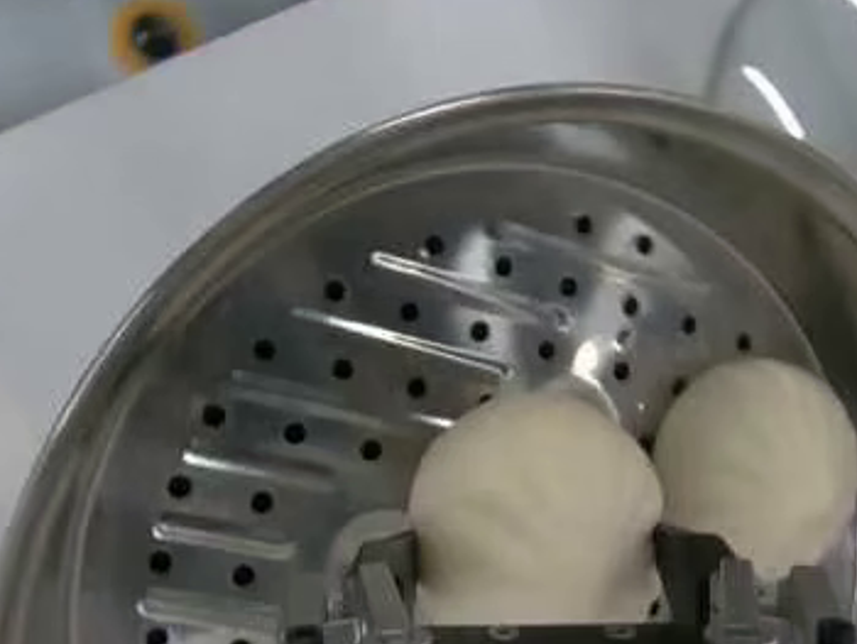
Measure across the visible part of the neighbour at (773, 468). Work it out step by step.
Actual span ≈ 6.8 cm
Edge pixels: (673, 407), (853, 516)
Apparent span = √((853 - 673)² + (516 - 407)²) = 210 px
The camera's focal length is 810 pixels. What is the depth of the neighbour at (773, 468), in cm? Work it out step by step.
Distance from the camera = focal length × actual span / apparent span = 810 × 6.8 / 210 = 26.2 cm
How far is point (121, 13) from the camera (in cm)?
81.6
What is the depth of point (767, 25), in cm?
47.6
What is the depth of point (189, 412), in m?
0.24
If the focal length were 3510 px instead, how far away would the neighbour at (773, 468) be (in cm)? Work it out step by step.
Distance from the camera = focal length × actual span / apparent span = 3510 × 6.8 / 210 = 113.7 cm
